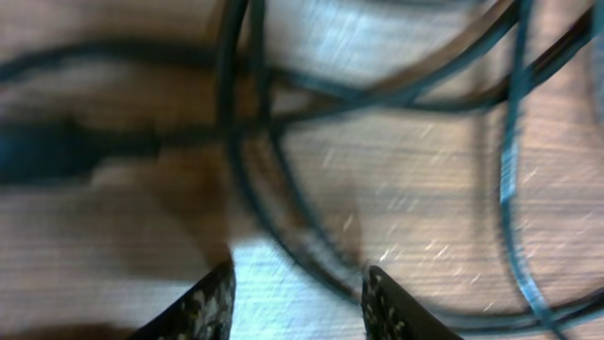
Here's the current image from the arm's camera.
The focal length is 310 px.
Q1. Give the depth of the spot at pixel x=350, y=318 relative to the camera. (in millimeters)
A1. 111 mm from the camera.

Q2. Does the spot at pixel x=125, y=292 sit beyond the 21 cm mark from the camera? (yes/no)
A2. No.

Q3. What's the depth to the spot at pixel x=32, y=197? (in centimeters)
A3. Somewhere near 7.7 cm.

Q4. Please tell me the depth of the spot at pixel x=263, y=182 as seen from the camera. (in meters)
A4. I'd say 0.087 m.

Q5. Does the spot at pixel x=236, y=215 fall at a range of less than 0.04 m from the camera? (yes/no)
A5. No.

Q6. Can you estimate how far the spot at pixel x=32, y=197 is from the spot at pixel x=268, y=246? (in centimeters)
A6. It's about 6.3 cm.

